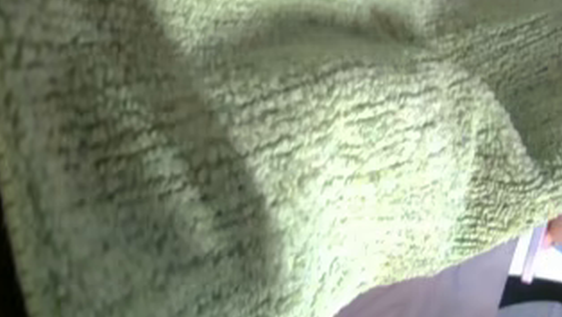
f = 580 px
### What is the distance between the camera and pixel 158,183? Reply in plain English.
It's roughly 3.5 inches from the lens.

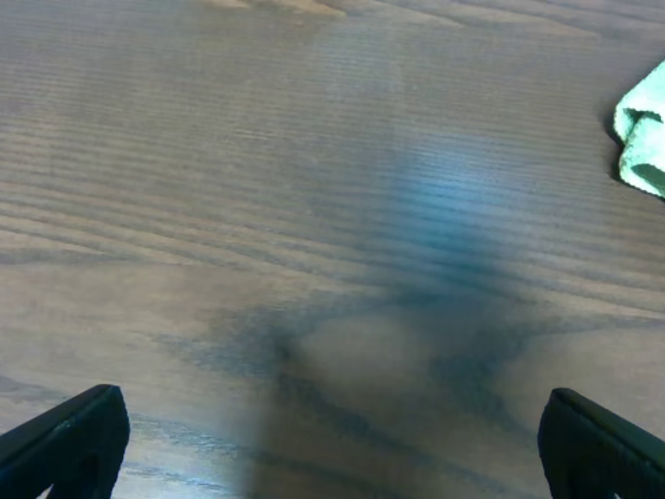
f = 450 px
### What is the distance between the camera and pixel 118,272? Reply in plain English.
It's roughly 8.4 inches from the lens.

